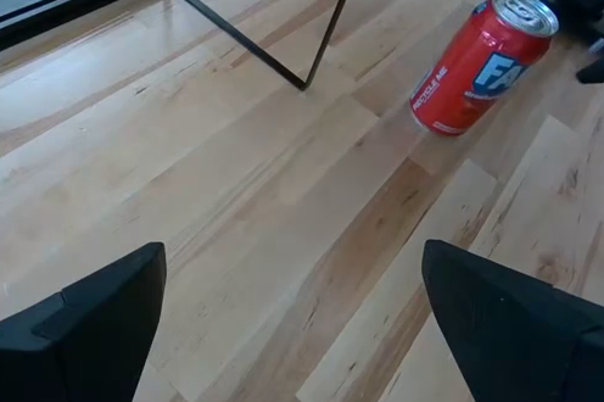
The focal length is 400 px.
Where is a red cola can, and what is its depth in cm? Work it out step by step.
Location: (498, 44)
Edges: (455, 36), (507, 88)
Size in pixels = √((507 − 455)² + (88 − 36)²) = 74 px
True size ≈ 6.1 cm
Depth = focal length × true size / size in pixels = 400 × 6.1 / 74 = 33.0 cm
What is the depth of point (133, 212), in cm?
29.0
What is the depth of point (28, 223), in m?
0.27
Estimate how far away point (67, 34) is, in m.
0.36
